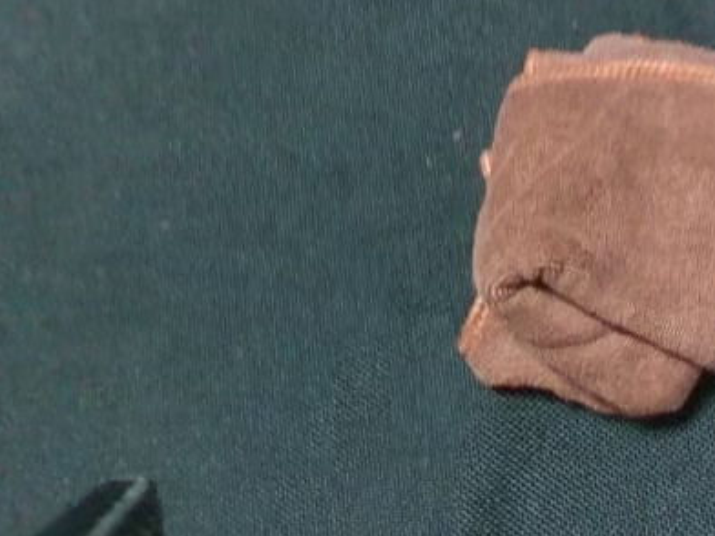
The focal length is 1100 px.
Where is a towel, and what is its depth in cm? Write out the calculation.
Location: (646, 163)
Opposite edges: (588, 405), (673, 43)
Apparent size = sqrt((673 - 588)^2 + (405 - 43)^2) = 372 px
Real size ≈ 11.3 cm
Distance from the camera = focal length * real size / apparent size = 1100 * 11.3 / 372 = 33.4 cm
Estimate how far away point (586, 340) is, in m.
0.312
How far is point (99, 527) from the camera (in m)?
0.104
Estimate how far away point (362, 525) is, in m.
0.344
